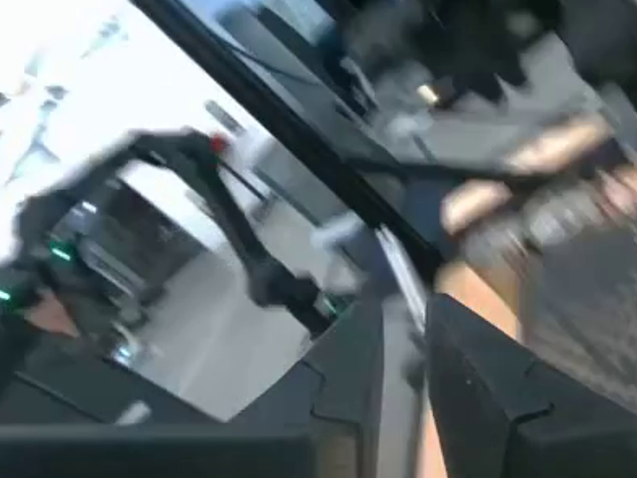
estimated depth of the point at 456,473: 8.2 cm
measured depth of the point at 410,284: 71.7 cm
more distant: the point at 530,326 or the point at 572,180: the point at 572,180
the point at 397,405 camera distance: 63.0 cm
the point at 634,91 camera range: 56.3 cm
